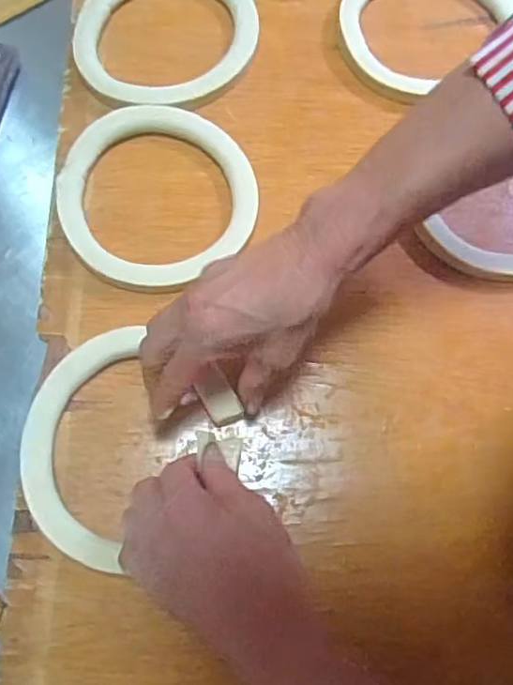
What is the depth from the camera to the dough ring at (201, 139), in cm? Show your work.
Opposite edges: (55, 196), (258, 196)
True size across the line of sight ≈ 15.7 cm
Apparent size = 258 − 55 = 203 px
Focal length ≈ 610 px
Depth = focal length × true size / apparent size = 610 × 15.7 / 203 = 47.2 cm
